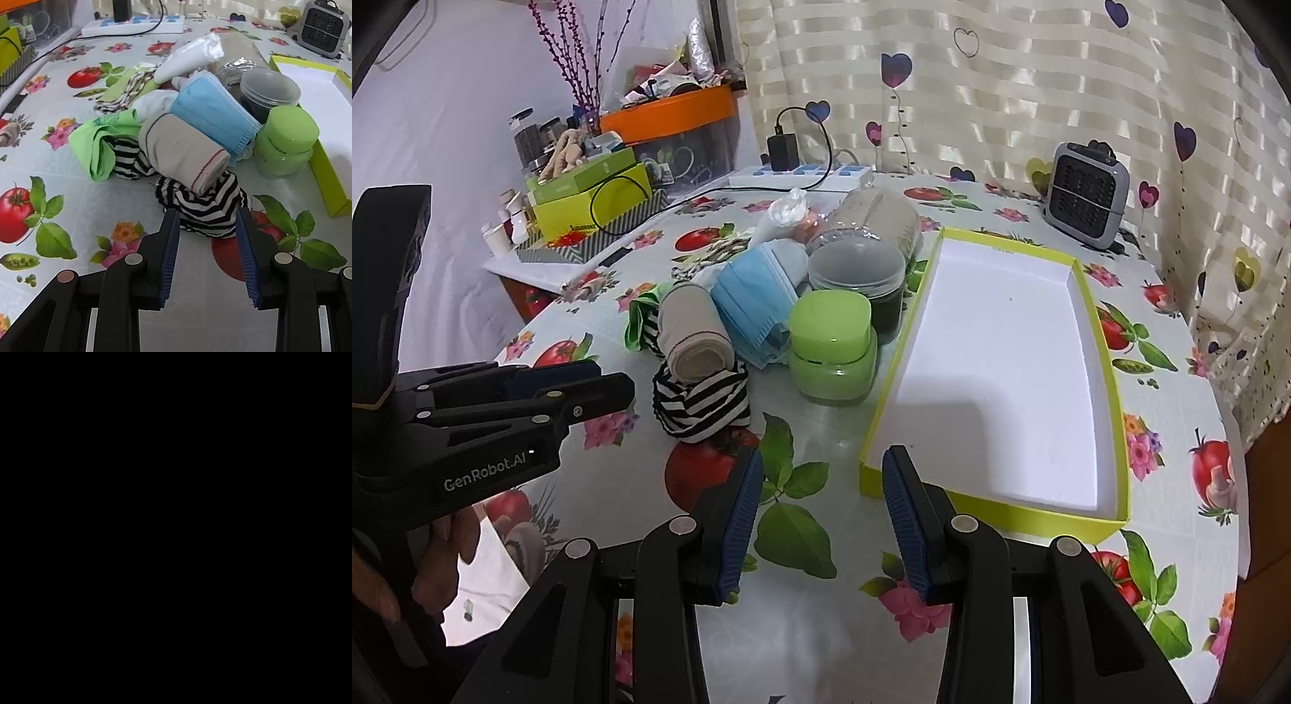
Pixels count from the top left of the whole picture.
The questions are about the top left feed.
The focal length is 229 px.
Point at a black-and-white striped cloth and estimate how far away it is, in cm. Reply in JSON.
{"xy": [202, 205], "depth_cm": 17.8}
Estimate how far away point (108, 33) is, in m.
0.460
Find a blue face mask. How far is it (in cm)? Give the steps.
Position in the image: (214, 115)
Endpoints: (182, 85), (250, 143)
Apparent span = √((250 − 182)² + (143 − 85)²) = 89 px
Physical span ≈ 8.9 cm
Distance from the camera = focal length × physical span / apparent span = 229 × 8.9 / 89 = 22.9 cm
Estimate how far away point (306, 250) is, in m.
0.183
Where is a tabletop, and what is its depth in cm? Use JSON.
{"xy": [103, 196], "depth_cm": 20.2}
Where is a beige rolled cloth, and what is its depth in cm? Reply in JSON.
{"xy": [184, 148], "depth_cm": 17.8}
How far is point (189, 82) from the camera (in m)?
0.244
